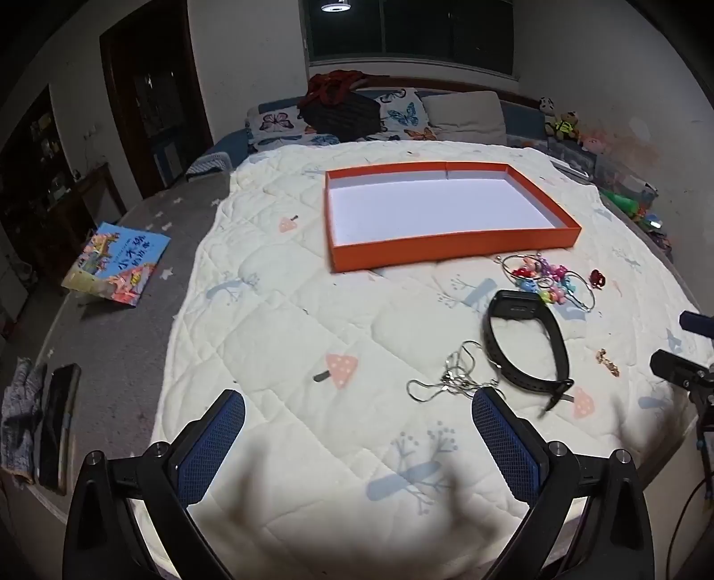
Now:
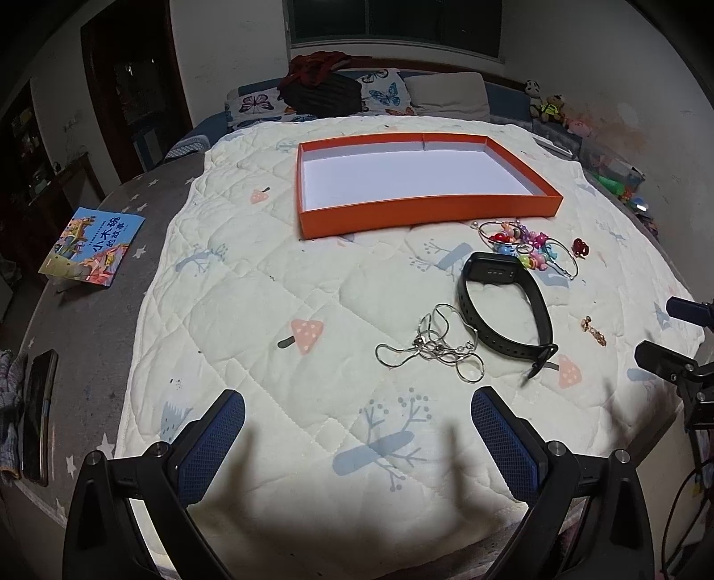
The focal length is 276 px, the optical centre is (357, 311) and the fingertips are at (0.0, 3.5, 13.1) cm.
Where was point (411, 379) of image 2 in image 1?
[439, 413]
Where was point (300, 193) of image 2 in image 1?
[330, 225]
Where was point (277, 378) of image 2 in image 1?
[314, 411]
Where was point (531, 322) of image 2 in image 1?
[550, 357]
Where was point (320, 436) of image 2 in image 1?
[354, 465]
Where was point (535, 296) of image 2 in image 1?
[554, 331]
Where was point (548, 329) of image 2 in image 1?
[565, 364]
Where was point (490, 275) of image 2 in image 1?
[513, 312]
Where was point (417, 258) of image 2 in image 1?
[444, 294]
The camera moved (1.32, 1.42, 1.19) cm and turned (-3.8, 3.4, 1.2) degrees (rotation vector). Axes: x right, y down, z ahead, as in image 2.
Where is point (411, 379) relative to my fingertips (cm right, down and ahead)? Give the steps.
Same point in image 1: (439, 413)
Lens distortion: too large to triangulate
Depth ≈ 17.8 cm
Right of the camera ≈ 3.6 cm
Down from the camera ≈ 4.6 cm
Offset = (right, down, depth) - fingertips = (3.6, 4.6, 17.8) - (0.0, 3.5, 13.1) = (3.6, 1.1, 4.7) cm
Between the fingers? no
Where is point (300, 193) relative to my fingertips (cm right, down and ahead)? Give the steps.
Same point in image 1: (330, 225)
Lens distortion: too large to triangulate
Depth ≈ 29.5 cm
Right of the camera ≈ -6.5 cm
Down from the camera ≈ -13.6 cm
Offset = (right, down, depth) - fingertips = (-6.5, -13.6, 29.5) - (0.0, 3.5, 13.1) = (-6.5, -17.1, 16.4) cm
Between the fingers? no
